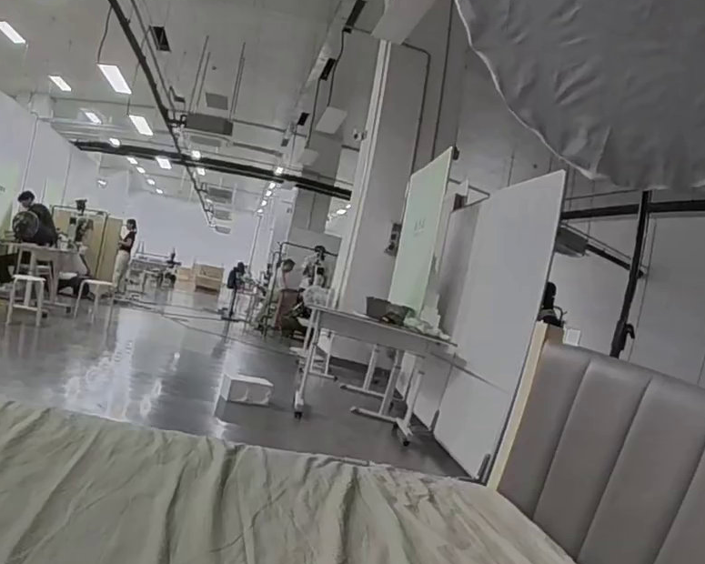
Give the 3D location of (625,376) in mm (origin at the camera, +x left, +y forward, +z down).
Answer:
(-498, 867, 129)

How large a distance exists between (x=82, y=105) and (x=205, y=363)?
5.55 meters

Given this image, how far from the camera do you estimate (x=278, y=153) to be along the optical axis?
786.6 cm

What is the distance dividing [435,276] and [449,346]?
673 millimetres

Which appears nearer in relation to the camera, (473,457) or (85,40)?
(473,457)

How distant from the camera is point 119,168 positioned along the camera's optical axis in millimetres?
6963

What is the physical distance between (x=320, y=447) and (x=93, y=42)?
21.995 ft

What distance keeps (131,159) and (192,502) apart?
733.8cm

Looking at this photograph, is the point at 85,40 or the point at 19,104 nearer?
the point at 85,40

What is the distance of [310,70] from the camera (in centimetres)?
759.5

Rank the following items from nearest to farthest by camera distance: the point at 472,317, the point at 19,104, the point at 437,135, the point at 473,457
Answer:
1. the point at 473,457
2. the point at 472,317
3. the point at 437,135
4. the point at 19,104

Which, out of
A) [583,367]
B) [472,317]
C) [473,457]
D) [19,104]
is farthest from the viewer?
[19,104]

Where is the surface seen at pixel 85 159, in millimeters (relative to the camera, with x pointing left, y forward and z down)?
(3681, 6843, -1981)

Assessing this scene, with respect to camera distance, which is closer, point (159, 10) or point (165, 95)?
point (159, 10)

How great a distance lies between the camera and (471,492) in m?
1.03

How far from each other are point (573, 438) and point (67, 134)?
7.94m

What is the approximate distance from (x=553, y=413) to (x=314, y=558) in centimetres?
62.9

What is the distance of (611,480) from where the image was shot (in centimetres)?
79.4

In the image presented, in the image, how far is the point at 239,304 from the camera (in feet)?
22.89

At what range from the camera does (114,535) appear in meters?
0.47

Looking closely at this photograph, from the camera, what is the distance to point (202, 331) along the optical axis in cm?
576.0

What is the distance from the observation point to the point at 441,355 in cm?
356.8

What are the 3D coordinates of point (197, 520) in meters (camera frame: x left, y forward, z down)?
(0.185, 0.575, 0.297)
